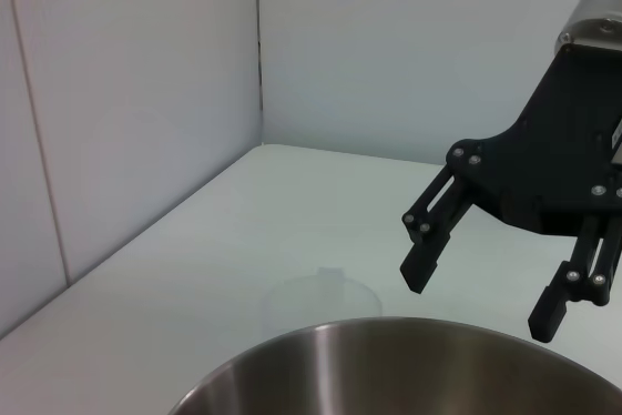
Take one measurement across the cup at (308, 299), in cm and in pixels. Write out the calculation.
Physical size ≈ 9.2 cm
Edge pixels: (260, 310), (369, 287)
Size in the image = √((369 - 260)² + (310 - 287)²) = 111 px
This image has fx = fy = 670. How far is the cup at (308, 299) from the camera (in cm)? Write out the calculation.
Depth = focal length · physical size / size in the image = 670 · 9.2 / 111 = 55.5 cm
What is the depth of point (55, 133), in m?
0.51
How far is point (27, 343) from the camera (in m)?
0.48
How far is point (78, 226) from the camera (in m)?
0.55
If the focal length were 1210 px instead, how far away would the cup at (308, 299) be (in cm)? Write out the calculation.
Depth = focal length · physical size / size in the image = 1210 · 9.2 / 111 = 100.3 cm
